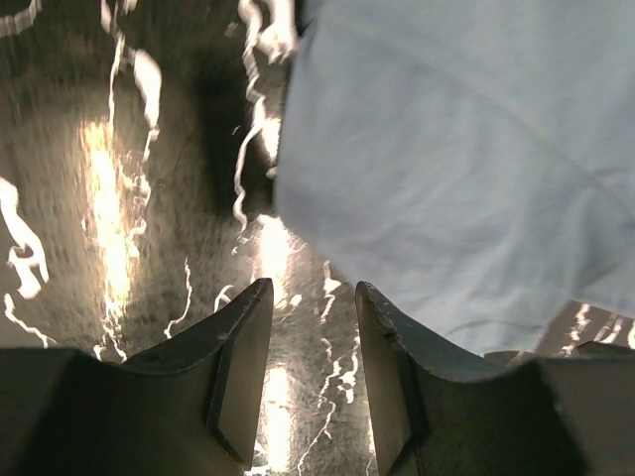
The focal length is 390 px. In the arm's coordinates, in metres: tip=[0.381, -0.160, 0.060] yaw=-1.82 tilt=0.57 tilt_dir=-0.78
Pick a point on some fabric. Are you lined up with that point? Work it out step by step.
Fabric: pixel (457, 164)
Going straight down, the gripper lands at: (284, 243)
Offset right in the image ≈ 0.095 m
Offset up in the image ≈ 0.037 m
Image right, in the arm's axes = (cos(yaw), sin(yaw)) = (cos(-1.82), sin(-1.82)) = (-0.247, -0.969)
Image up, in the arm's axes = (-sin(yaw), cos(yaw)) = (0.969, -0.247)
Move = offset right × image right + offset up × image up = 0.095 × (-0.247, -0.969) + 0.037 × (0.969, -0.247) = (0.012, -0.101) m
New position = tip + move = (0.381, -0.160) + (0.012, -0.101) = (0.393, -0.261) m
Length of the move = √(0.012² + (-0.101)²) = 0.102 m
Lined up (within 0.02 m)? 0.102 ≥ 0.02, so no
